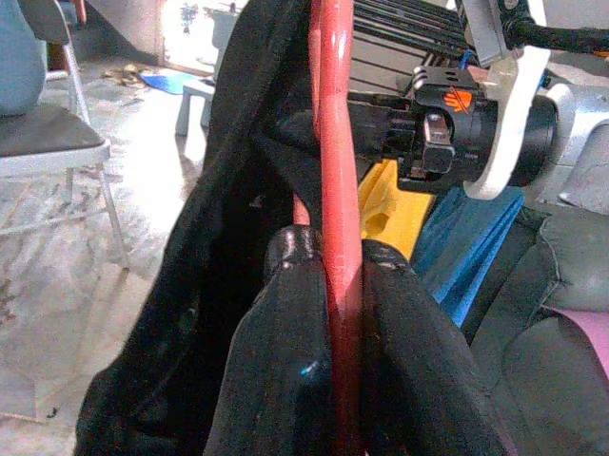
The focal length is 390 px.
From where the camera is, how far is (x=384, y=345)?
61 millimetres

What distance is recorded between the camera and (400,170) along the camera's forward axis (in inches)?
7.86

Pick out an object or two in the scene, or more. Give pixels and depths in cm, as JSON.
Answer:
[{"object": "red rod", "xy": [333, 142], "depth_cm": 9.2}]

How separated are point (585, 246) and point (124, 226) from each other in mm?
1296

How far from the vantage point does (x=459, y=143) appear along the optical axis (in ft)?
0.58

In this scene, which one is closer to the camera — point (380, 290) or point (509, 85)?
point (380, 290)

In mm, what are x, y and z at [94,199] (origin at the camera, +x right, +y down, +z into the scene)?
(-753, -98, 1349)

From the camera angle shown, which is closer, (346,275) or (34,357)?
(346,275)

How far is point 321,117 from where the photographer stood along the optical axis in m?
0.10

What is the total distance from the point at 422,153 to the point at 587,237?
893 mm

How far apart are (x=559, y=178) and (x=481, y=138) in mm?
45

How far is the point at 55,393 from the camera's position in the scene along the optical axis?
0.81 m

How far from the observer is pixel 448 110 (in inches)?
6.93

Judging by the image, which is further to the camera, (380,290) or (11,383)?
(11,383)

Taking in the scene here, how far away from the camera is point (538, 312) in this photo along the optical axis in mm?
894

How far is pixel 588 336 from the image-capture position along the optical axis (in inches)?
29.38

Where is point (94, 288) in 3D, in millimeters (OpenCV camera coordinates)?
(-575, 166, 1030)

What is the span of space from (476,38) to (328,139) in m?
0.12
